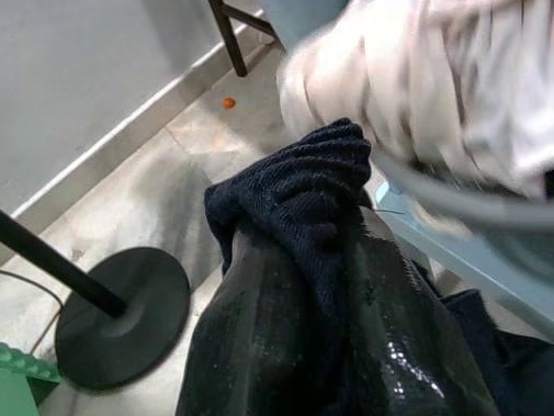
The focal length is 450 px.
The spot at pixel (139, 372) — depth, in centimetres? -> 85.7 cm.
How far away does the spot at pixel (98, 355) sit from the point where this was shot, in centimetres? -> 89.3 cm.
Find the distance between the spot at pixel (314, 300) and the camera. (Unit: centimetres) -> 6.6 cm.
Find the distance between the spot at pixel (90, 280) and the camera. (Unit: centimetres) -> 85.7 cm.
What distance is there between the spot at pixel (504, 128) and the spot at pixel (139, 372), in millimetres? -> 817 mm.
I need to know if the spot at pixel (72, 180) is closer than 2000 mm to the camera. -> Yes.
